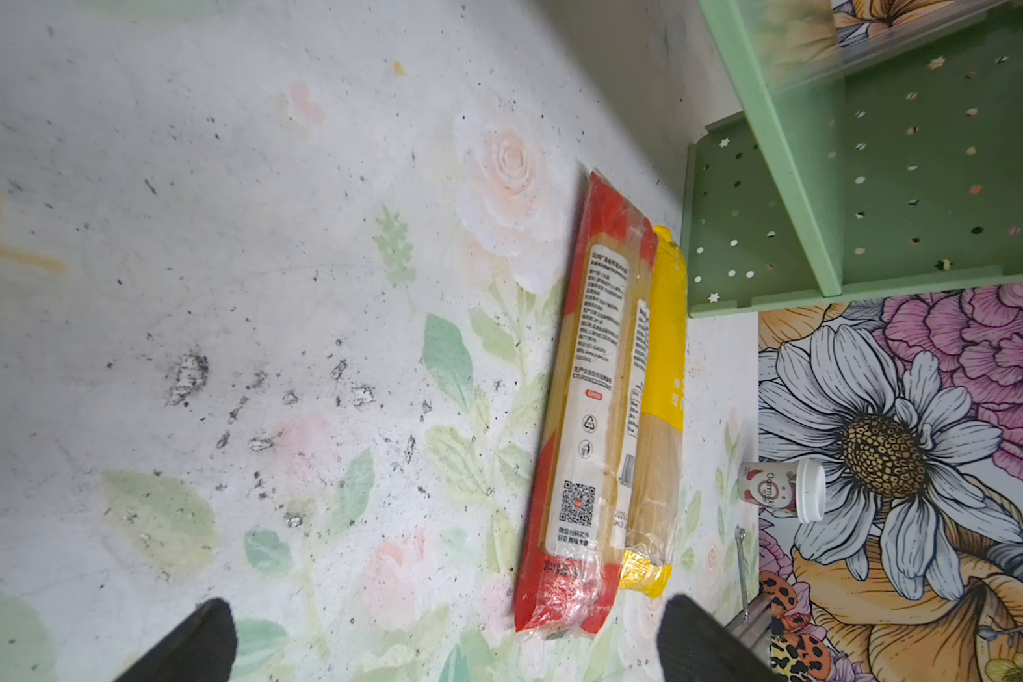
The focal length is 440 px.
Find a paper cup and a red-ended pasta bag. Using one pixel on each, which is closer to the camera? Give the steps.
Paper cup: pixel (779, 485), depth ≈ 53.3 cm
Red-ended pasta bag: pixel (584, 472), depth ≈ 27.1 cm
Comparison: 27.1 < 53.3
Closer: red-ended pasta bag
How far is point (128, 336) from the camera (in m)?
0.142
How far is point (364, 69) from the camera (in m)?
0.204
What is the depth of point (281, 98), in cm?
17.7
